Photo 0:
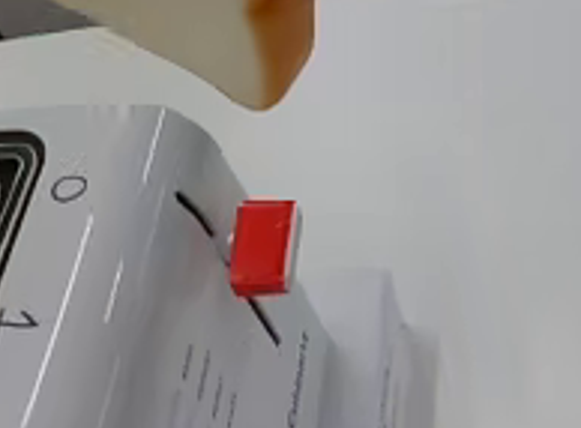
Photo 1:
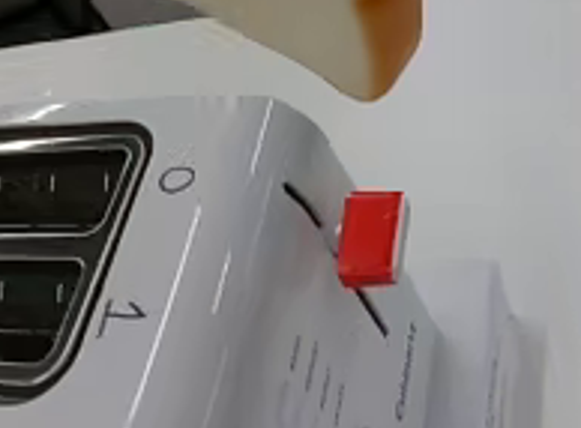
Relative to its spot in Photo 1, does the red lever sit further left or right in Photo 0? left
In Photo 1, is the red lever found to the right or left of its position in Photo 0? right
